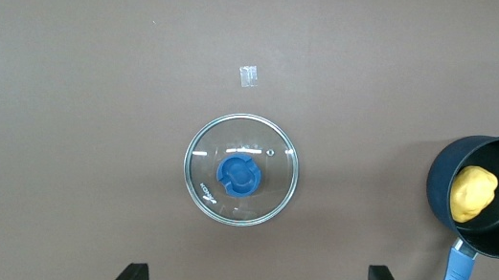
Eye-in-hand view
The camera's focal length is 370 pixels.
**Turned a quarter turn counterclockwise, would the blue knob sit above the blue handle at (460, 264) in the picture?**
no

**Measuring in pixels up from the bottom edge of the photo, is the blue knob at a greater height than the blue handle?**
yes

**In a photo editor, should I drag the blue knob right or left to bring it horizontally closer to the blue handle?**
right

